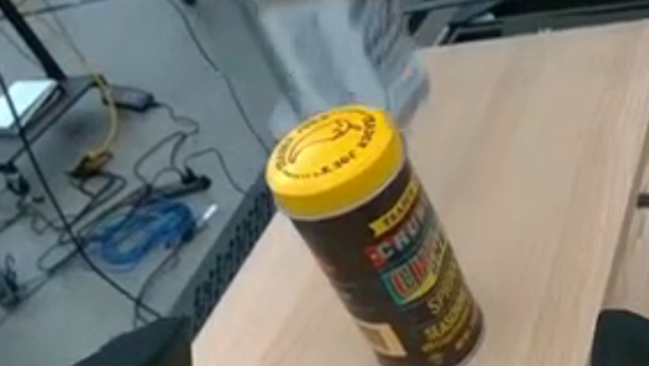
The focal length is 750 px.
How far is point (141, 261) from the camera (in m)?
2.056
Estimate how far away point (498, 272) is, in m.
0.331
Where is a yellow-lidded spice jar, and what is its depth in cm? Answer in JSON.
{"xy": [341, 178], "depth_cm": 24.3}
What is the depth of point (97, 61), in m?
3.413
